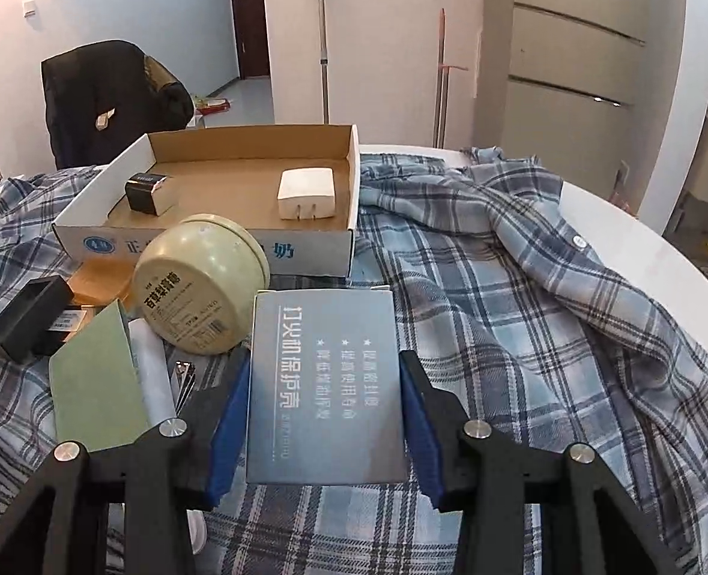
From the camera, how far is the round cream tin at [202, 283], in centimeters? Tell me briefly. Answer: About 16.2 cm from the camera.
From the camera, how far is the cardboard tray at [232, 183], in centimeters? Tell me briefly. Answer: About 33.2 cm from the camera.
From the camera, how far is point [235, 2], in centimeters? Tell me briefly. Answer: About 307.4 cm from the camera.
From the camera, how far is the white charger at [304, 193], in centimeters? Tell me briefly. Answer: About 28.0 cm from the camera.
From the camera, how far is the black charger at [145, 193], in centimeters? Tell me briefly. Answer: About 27.9 cm from the camera.
